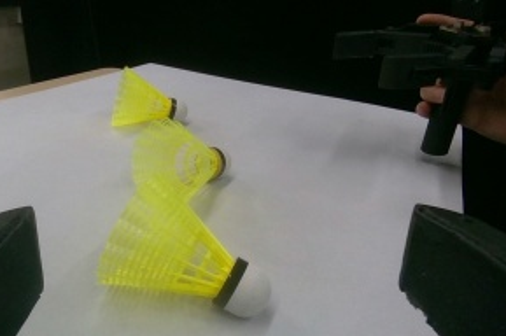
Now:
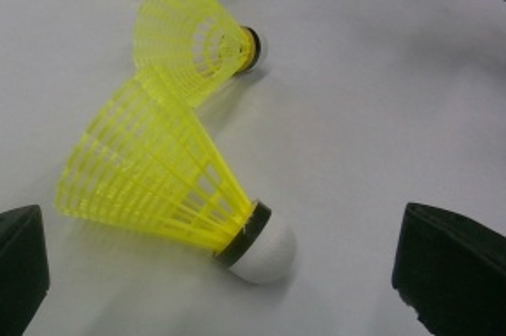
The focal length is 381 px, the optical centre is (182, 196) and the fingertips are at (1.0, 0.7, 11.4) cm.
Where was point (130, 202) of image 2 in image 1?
[151, 263]
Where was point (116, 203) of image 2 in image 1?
[141, 265]
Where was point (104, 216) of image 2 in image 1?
[132, 277]
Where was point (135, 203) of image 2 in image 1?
[155, 264]
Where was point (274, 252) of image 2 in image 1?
[254, 288]
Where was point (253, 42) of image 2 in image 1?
[219, 157]
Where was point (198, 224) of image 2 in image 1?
[200, 276]
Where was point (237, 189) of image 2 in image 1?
[222, 249]
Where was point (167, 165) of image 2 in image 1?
[174, 235]
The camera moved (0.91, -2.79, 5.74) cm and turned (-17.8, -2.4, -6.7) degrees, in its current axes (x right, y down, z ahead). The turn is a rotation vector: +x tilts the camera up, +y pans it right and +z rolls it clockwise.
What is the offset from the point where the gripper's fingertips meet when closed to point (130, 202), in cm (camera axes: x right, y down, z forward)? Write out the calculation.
In image 1: (151, 263)
Lens distortion: small
Without the rotation = (151, 263) rotated by (17.8, 2.4, 6.7) degrees = (167, 141)
Parallax in y = 141 - 202 = -61 px
Pixels from centre = 141 - 196 = -55 px
Depth = (focal length · move down - pixels from centre · move ahead) / parallax = (381 · (-2.79) - (-55) · 5.74) / (-61) = (-1062.99 - (-315.7)) / (-61) = -747.29 / (-61) = 12.3 cm
Right of the camera = (x - centre x) · depth / focal length = (130 - 182) · 12.3 / 381 = -1.7 cm
Down from the camera = (y - centre y) · depth / focal length = (202 - 196) · 12.3 / 381 = 0.2 cm
From the fingertips = (right, down, depth) - fingertips = (-1.7, 0.2, 12.3) - (1.0, 0.7, 11.4) = (-2.7, -0.5, 0.9) cm
If I closed now, would that point be between the fingertips? maybe
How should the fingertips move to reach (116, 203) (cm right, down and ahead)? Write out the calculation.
In image 1: (141, 265)
Lens distortion: small
Without the rotation = (141, 265) rotated by (17.8, 2.4, 6.7) degrees = (157, 142)
Parallax in y = 142 - 203 = -61 px
Pixels from centre = 142 - 196 = -54 px
Depth = (focal length · move down - pixels from centre · move ahead) / parallax = (381 · (-2.79) - (-54) · 5.74) / (-61) = (-1062.99 - (-309.96)) / (-61) = -753.03 / (-61) = 12.3 cm
Right of the camera = (x - centre x) · depth / focal length = (116 - 182) · 12.3 / 381 = -2.1 cm
Down from the camera = (y - centre y) · depth / focal length = (203 - 196) · 12.3 / 381 = 0.2 cm
From the fingertips = (right, down, depth) - fingertips = (-2.1, 0.2, 12.3) - (1.0, 0.7, 11.4) = (-3.1, -0.5, 0.9) cm
If I closed now, would that point be between the fingertips? maybe
